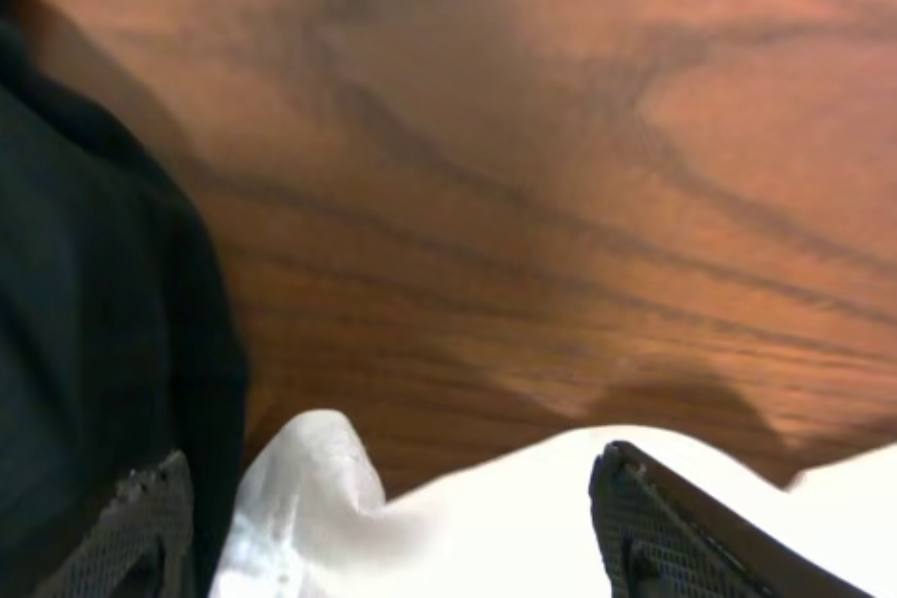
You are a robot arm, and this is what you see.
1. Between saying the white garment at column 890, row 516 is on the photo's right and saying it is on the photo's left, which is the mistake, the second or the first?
the second
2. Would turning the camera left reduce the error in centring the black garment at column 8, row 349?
yes
